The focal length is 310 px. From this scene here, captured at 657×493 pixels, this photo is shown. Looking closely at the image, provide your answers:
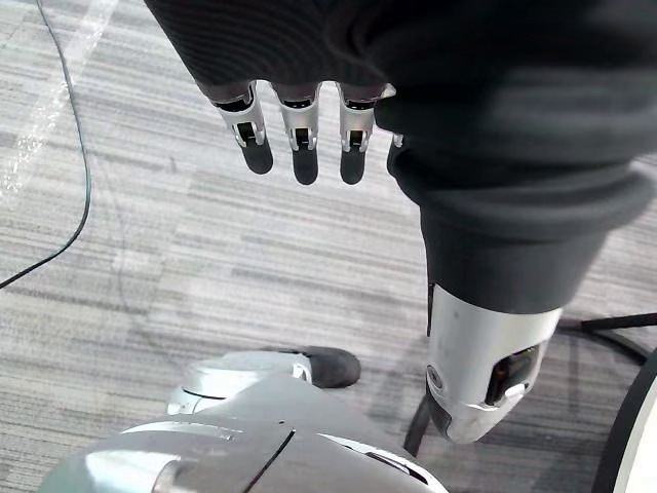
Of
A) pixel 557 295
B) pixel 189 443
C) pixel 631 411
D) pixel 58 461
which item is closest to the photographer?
pixel 557 295

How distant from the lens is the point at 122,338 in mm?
509

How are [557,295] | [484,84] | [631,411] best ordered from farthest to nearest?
[631,411] → [557,295] → [484,84]

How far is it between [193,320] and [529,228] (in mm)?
566

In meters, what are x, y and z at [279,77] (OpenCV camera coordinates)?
(-0.017, -0.051, 0.090)

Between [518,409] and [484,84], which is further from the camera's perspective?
[518,409]

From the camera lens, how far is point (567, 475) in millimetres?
565

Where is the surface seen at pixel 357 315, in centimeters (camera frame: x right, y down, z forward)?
(3.8, 11.3, 58.7)

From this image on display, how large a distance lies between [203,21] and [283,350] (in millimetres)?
526

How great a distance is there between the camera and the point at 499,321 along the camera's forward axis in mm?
81

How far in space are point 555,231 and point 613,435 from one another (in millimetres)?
327

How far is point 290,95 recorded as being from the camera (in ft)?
0.425

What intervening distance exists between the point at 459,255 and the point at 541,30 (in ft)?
0.146

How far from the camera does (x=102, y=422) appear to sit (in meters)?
0.469

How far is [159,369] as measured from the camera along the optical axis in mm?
506

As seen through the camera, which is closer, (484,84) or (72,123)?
(484,84)

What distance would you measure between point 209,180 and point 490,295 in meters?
0.631

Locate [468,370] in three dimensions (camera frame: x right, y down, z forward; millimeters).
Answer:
(39, 34, 94)

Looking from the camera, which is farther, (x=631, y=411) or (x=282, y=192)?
(x=282, y=192)

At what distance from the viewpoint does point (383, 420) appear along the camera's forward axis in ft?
1.760

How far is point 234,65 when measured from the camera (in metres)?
0.085

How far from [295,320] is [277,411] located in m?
0.359

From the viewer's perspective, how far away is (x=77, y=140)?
23.09 inches
